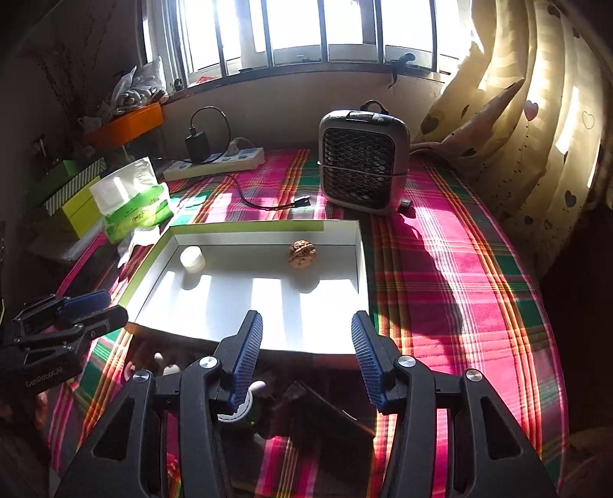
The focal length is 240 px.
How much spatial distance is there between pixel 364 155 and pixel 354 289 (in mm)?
158

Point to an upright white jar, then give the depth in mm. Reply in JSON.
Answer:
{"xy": [192, 259], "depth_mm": 248}

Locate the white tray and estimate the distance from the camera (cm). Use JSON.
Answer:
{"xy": [245, 228], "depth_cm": 26.7}

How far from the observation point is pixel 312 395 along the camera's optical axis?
0.431ft

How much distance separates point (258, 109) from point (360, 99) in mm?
268

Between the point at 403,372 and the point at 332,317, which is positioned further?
the point at 332,317

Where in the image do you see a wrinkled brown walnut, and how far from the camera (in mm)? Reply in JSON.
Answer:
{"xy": [302, 253], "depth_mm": 235}

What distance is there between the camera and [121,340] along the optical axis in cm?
19.0

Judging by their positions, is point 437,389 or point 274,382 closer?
point 437,389

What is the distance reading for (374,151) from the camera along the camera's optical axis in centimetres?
25.2

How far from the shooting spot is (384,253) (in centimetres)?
25.7

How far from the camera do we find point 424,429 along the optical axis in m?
0.044

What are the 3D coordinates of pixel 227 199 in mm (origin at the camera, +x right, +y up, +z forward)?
(-134, 84, 379)

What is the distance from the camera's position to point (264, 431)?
5.24 inches

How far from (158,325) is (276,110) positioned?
0.564 meters

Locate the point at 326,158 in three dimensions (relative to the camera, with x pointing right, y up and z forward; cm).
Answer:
(2.6, 11.8, 29.1)

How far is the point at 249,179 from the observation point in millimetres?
426

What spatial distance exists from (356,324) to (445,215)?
0.285 metres

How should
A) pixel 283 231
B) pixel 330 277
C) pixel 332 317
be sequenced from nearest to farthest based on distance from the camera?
1. pixel 332 317
2. pixel 330 277
3. pixel 283 231

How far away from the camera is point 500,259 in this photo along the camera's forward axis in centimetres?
23.2
